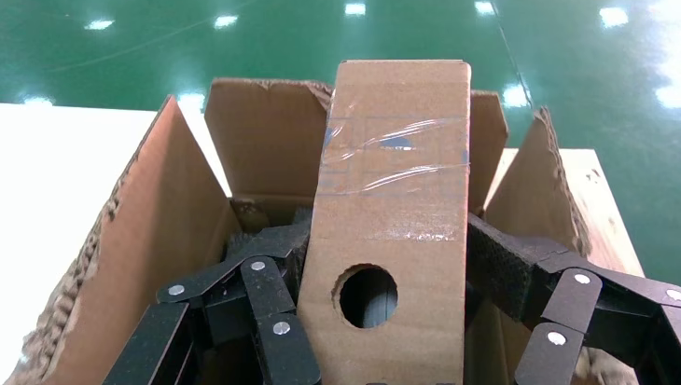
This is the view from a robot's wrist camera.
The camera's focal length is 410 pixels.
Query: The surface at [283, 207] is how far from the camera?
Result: The depth is 464 millimetres.
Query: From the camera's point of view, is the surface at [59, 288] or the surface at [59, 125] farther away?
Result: It's the surface at [59, 125].
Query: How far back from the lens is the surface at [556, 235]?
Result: Roughly 266 millimetres.
